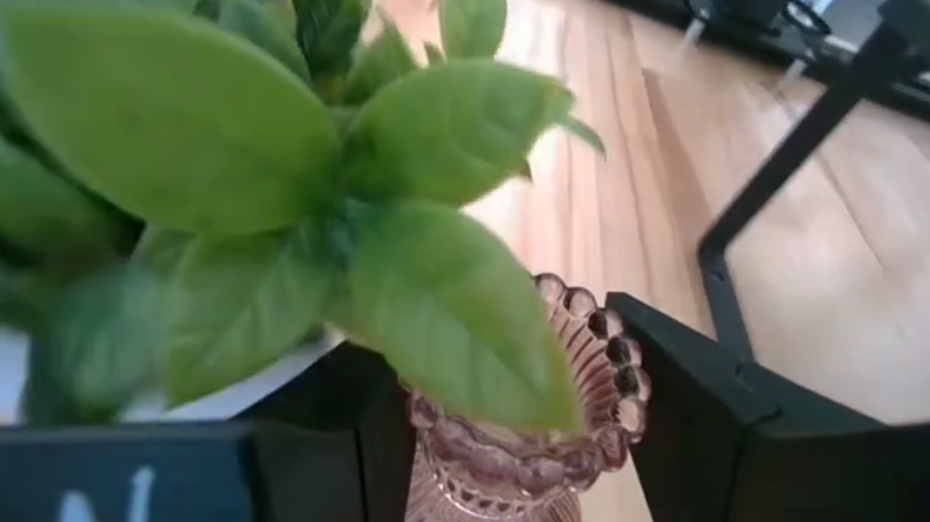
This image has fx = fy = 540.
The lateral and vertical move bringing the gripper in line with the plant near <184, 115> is 3.8 cm to the left and 4.7 cm up.
